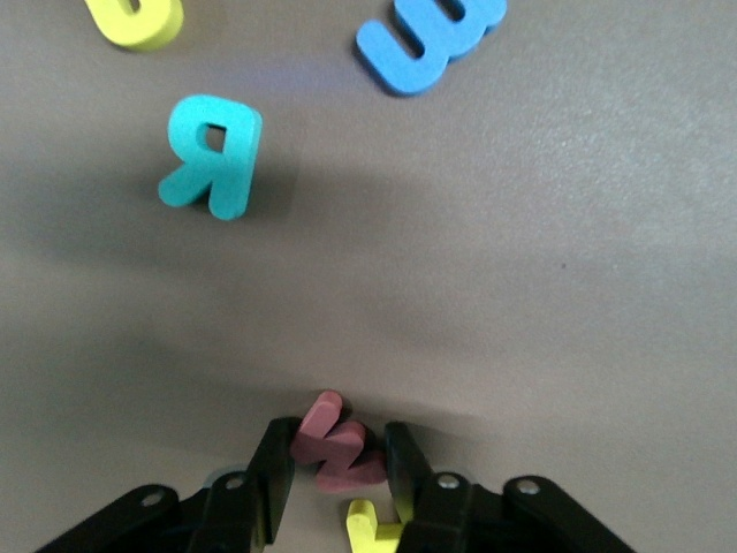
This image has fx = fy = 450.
spatial distance the spot at pixel column 357, row 159 to the small red foam letter seen at column 335, row 448:
9.2 centimetres
lens-to-spot at pixel column 83, row 243 distance:
14.8 centimetres
Euclidean distance the spot at pixel column 25, row 161 to the spot at pixel column 232, row 335:
8.7 centimetres
Euclidean distance the spot at pixel column 99, row 58 to the spot at pixel column 32, row 146:
3.7 centimetres
the small red foam letter seen at column 335, row 448 depth (from camera):
14.4 centimetres
estimated depth of the spot at pixel column 32, row 146:
14.2 centimetres
